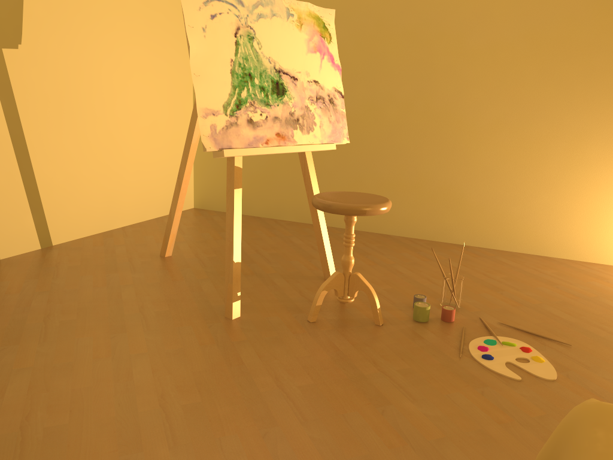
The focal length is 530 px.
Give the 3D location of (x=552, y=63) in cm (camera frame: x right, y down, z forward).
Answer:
(156, -106, 337)

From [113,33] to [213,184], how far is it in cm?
145

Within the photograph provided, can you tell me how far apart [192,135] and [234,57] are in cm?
70

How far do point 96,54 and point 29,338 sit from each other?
2.13 m

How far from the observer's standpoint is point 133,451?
1.45 m

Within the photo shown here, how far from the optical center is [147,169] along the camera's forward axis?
13.4 feet

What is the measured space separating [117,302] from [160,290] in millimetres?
237

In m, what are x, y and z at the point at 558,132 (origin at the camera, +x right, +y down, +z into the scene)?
(1.63, -0.63, 3.43)

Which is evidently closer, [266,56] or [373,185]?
[266,56]

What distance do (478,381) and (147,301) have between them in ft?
4.96

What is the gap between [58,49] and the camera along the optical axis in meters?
3.21

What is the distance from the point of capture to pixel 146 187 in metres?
4.10

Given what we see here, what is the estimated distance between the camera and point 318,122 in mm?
2739

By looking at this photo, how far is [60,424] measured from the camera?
61.0 inches

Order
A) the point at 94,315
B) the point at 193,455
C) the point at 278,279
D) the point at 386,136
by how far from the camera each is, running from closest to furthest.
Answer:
1. the point at 193,455
2. the point at 94,315
3. the point at 278,279
4. the point at 386,136

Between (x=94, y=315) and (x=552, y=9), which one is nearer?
(x=94, y=315)

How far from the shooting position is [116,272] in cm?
291

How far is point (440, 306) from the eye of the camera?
2611 millimetres

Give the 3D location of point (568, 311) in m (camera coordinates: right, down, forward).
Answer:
(1.29, 0.40, 2.62)

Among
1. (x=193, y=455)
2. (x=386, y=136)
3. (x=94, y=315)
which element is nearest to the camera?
(x=193, y=455)

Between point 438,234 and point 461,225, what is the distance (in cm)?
18

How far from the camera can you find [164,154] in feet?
13.9

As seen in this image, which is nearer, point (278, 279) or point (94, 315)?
point (94, 315)
